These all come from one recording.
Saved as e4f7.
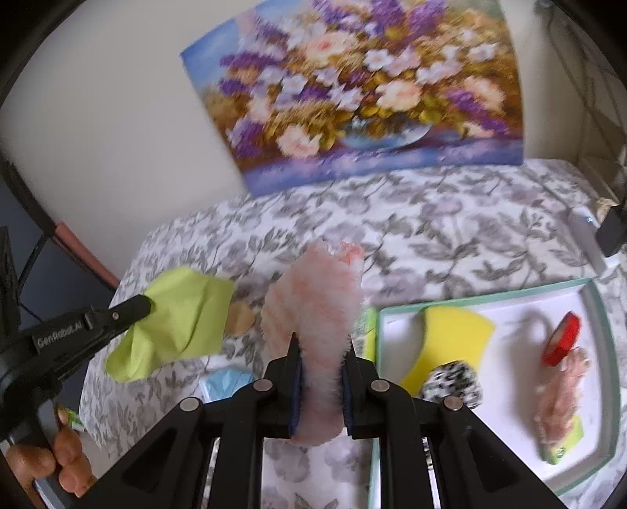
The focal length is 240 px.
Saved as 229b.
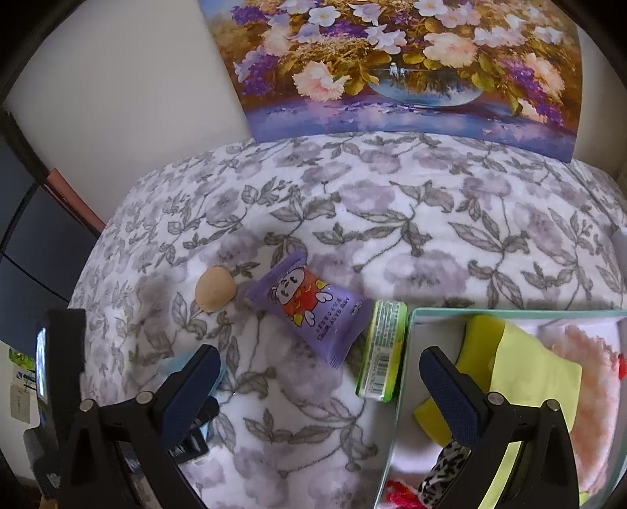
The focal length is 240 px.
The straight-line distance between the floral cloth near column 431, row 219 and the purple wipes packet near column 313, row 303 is 14.9 cm.
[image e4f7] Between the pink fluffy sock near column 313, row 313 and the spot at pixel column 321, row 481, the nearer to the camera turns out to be the pink fluffy sock near column 313, row 313.
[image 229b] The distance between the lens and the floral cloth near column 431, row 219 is 22.5 cm.
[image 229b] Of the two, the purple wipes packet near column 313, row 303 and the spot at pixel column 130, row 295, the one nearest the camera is the purple wipes packet near column 313, row 303.
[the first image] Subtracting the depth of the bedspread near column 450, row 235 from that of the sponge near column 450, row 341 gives -9.9 cm.
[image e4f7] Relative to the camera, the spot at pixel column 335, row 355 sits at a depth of 9.7 cm.
